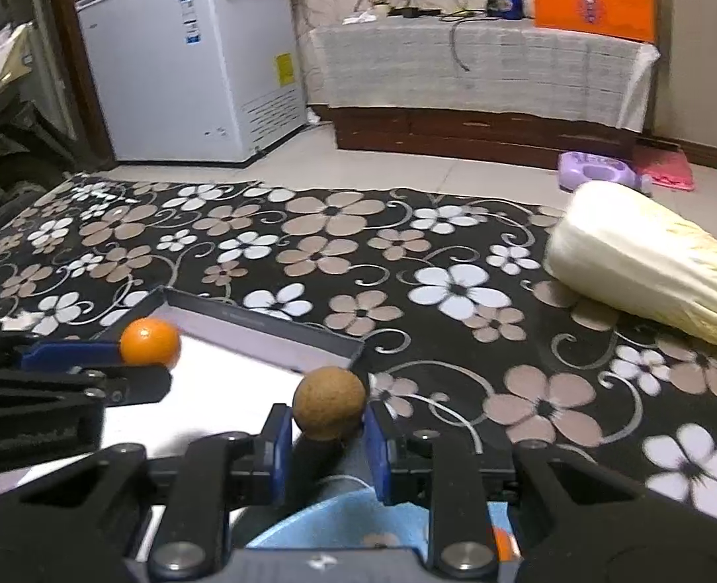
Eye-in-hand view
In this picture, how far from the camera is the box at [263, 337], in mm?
318
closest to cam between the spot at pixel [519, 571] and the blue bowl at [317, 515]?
spot at pixel [519, 571]
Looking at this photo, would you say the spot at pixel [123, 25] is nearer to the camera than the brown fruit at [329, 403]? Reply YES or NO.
NO
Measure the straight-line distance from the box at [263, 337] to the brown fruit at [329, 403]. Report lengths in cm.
18.8
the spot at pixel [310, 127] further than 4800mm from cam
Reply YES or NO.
NO
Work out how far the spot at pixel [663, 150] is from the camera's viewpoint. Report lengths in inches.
64.1
